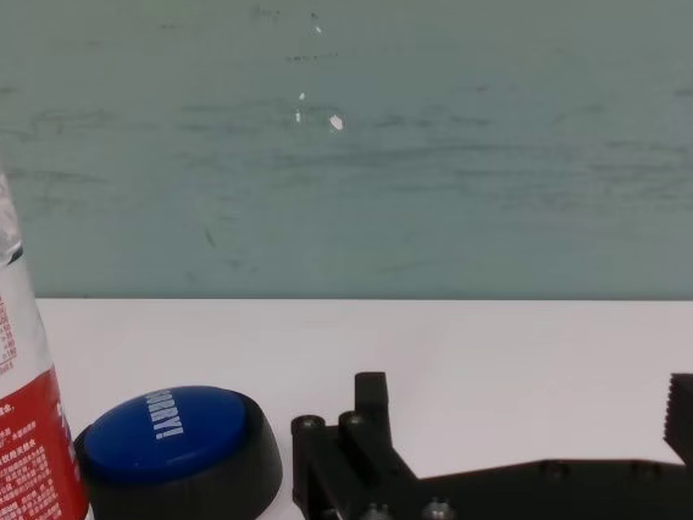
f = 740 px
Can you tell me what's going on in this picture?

A black gripper is over a white surface with a blue-topped push button and a clear bottle with a red and white label, in front of a scuffed grey-green wall.

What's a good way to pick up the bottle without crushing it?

Grip its sides gently and keep it upright.

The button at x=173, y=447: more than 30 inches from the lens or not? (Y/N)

N

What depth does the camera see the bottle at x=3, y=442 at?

8.2 inches

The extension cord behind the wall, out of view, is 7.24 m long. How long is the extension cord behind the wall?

7.24 m

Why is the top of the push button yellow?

It isn't yellow; it's blue.

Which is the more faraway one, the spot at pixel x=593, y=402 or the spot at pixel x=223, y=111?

The spot at pixel x=223, y=111

